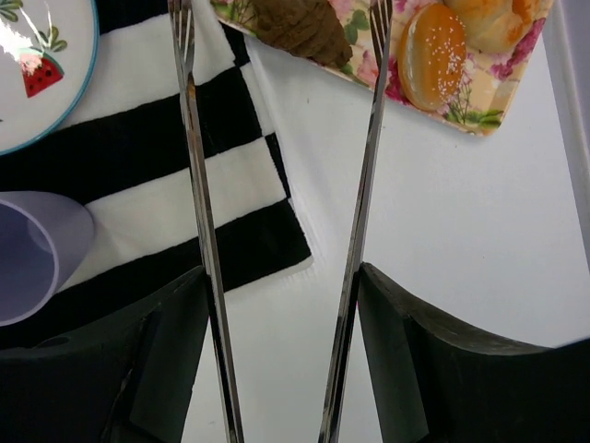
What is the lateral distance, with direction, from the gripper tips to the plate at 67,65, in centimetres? Should be 17.1 centimetres to the left.
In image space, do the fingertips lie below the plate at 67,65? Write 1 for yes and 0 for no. 1.
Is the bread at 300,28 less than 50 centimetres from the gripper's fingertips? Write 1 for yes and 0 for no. 1
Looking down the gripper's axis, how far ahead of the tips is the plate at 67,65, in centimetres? Approximately 19.3 centimetres.
